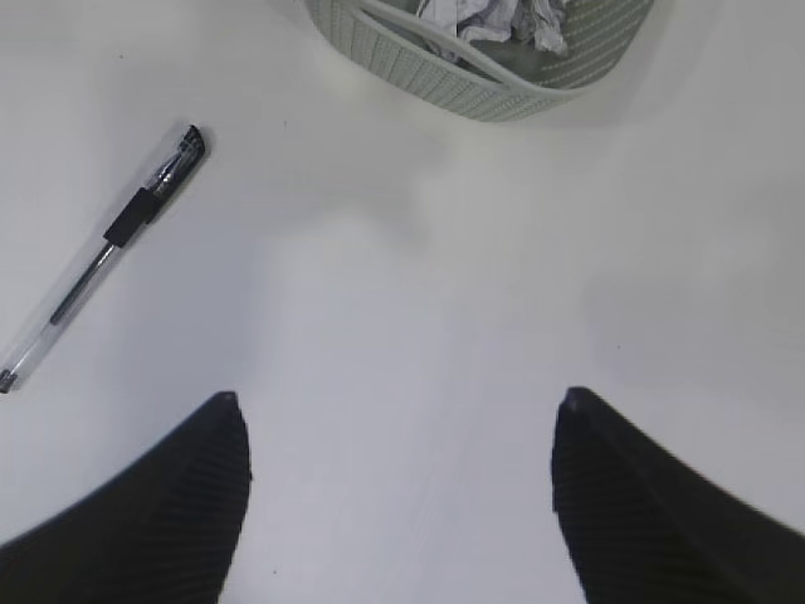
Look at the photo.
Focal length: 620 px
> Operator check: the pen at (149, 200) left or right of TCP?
Left.
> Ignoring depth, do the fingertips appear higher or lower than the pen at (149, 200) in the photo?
Lower.
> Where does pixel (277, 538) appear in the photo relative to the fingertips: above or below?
Below.
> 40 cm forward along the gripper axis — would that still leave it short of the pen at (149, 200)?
No.
